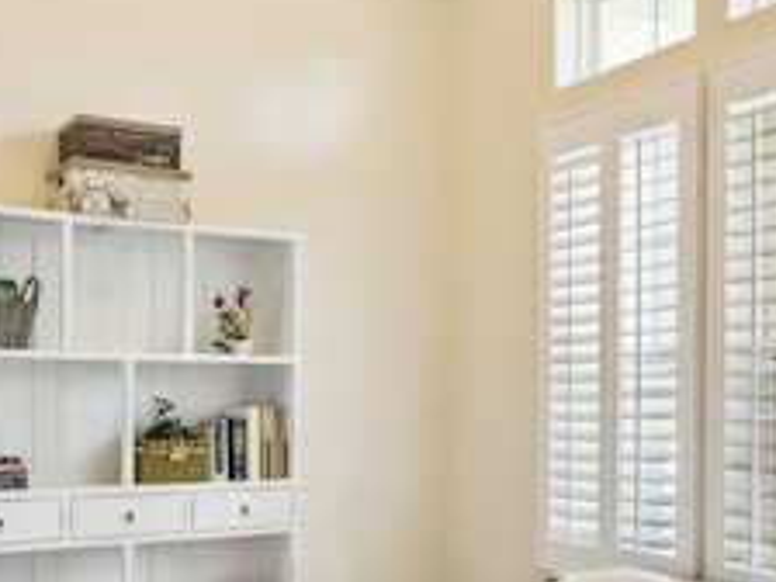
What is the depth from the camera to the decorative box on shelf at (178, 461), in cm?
394.7
